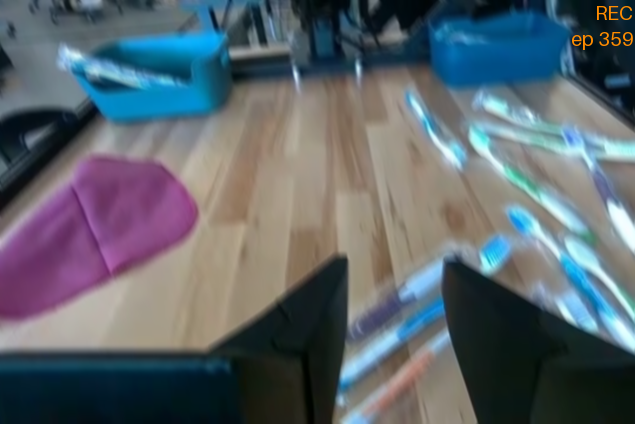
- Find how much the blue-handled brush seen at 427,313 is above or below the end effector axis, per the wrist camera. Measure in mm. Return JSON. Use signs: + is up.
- {"up_mm": -103}
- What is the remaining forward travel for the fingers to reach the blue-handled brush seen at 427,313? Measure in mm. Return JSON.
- {"value_mm": 134}
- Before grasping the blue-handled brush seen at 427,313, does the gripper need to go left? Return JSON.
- {"value": false}
